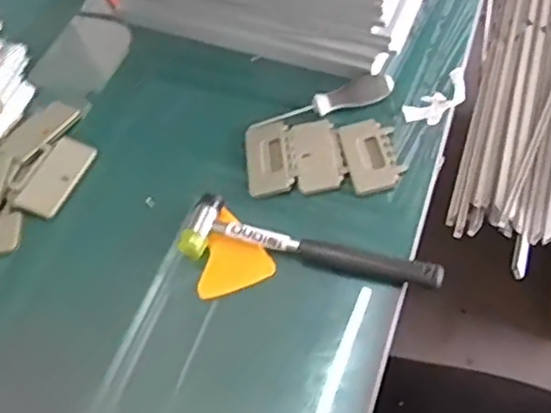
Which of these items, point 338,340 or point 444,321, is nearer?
point 338,340

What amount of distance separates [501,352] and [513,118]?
57.0 centimetres

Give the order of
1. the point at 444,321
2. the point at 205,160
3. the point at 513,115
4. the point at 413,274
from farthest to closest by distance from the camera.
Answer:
the point at 444,321, the point at 205,160, the point at 513,115, the point at 413,274

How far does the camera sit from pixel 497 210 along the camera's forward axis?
80.0 centimetres

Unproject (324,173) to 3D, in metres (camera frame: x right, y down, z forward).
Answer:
(0.051, -0.034, 0.669)

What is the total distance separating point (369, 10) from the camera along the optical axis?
63.6cm

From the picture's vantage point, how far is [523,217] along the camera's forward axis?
78.1cm

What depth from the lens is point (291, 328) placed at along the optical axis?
0.752m

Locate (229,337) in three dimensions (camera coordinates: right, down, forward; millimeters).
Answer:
(-47, 143, 758)

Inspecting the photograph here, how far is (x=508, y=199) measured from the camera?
0.803 metres

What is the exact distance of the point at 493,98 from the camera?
2.943 feet

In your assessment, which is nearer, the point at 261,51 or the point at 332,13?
the point at 332,13

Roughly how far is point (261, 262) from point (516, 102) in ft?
1.536

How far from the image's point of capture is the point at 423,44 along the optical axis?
2.632 feet

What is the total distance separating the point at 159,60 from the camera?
35.23 inches

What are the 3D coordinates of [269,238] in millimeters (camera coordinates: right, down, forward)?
(-3, 29, 628)

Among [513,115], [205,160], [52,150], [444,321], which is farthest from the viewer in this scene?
[444,321]

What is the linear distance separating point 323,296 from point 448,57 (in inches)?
15.44

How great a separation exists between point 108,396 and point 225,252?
0.228 metres

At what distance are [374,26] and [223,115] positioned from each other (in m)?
0.320

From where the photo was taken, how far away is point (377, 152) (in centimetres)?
67.3

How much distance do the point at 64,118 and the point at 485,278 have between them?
869mm

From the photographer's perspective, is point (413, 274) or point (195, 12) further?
point (195, 12)
